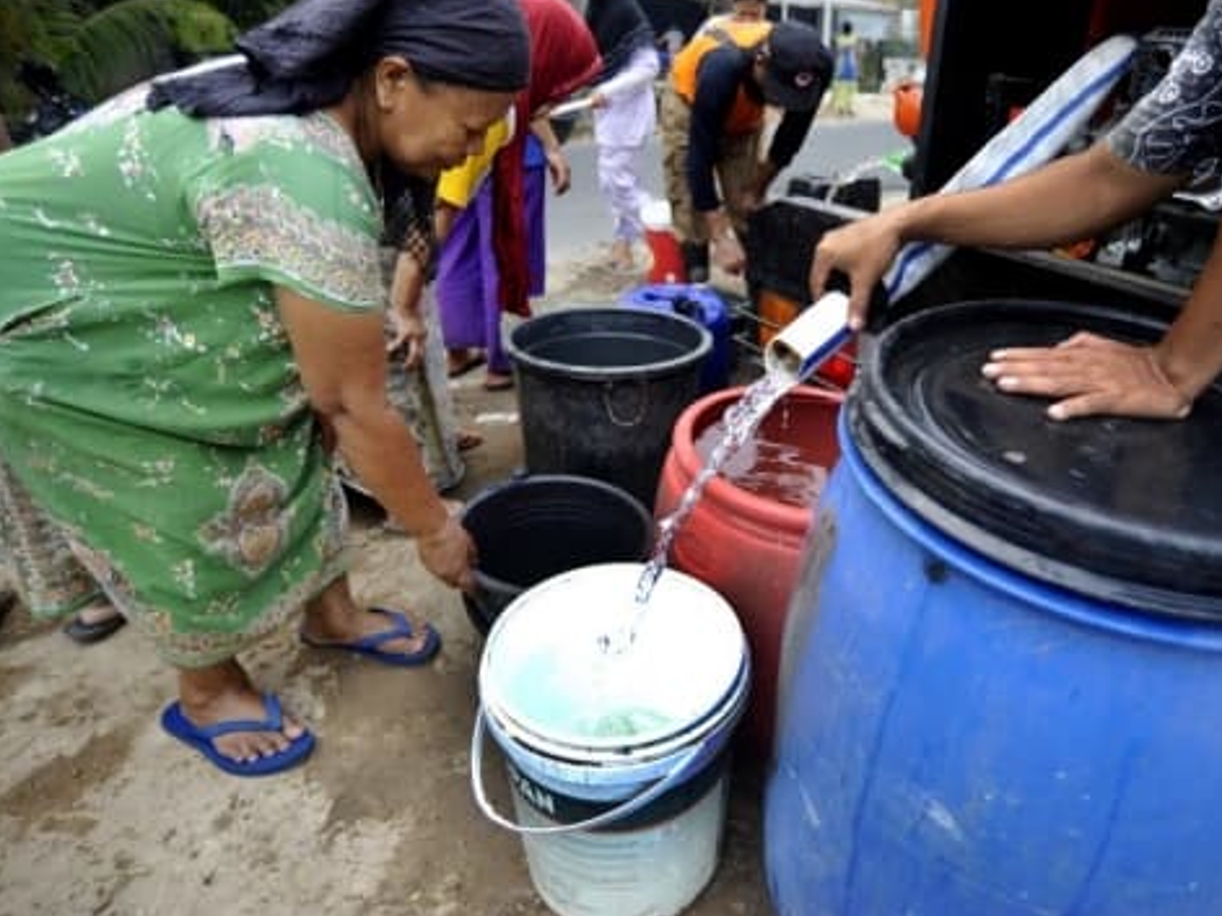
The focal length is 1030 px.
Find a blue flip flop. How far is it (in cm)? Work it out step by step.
Pixel: (239, 725)
Opposite edges: (159, 722), (315, 748)
Size in the image = √((315 - 159)² + (748 - 722)²) = 158 px
Actual size ≈ 22.9 cm
Distance from the camera = focal length · actual size / size in the image = 1030 · 22.9 / 158 = 149.3 cm
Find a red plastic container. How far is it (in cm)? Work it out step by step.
Pixel: (753, 522)
Opposite edges: (743, 387), (748, 753)
Size in the image = √((748 - 743)² + (753 - 387)²) = 366 px
Actual size ≈ 47.6 cm
Distance from the camera = focal length · actual size / size in the image = 1030 · 47.6 / 366 = 134.0 cm
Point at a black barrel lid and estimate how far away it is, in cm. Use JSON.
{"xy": [1148, 483], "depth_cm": 90.0}
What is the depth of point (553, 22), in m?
2.039
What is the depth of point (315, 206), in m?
1.084
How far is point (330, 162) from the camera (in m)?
1.096
